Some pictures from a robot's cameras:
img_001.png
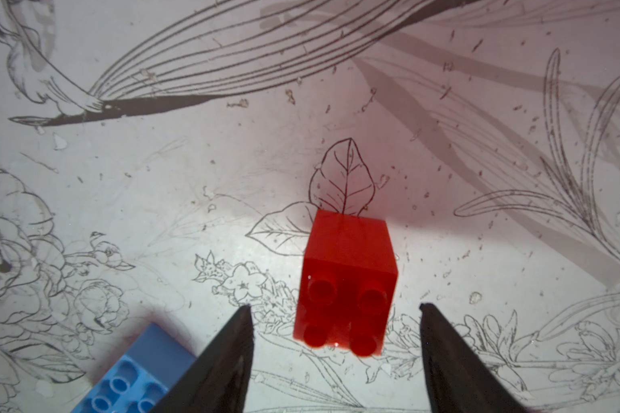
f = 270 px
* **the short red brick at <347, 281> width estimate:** 3.1 centimeters
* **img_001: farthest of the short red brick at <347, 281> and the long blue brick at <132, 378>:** the long blue brick
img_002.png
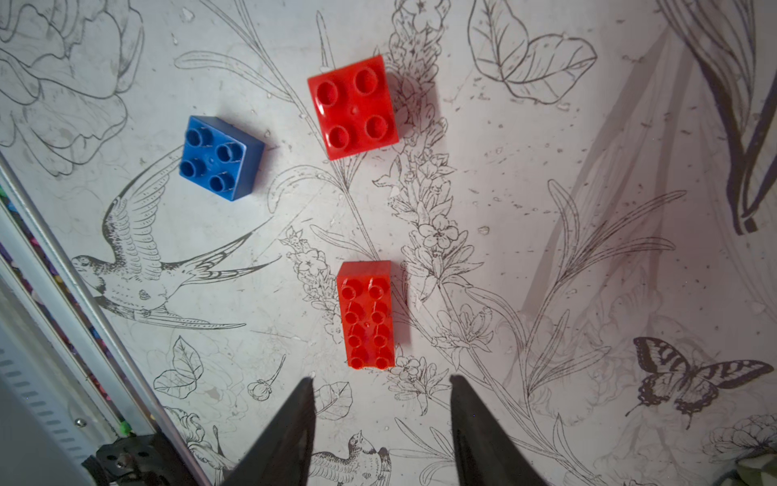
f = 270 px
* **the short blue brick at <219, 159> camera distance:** 13.9 centimeters
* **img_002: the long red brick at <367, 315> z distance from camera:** 16.8 centimeters
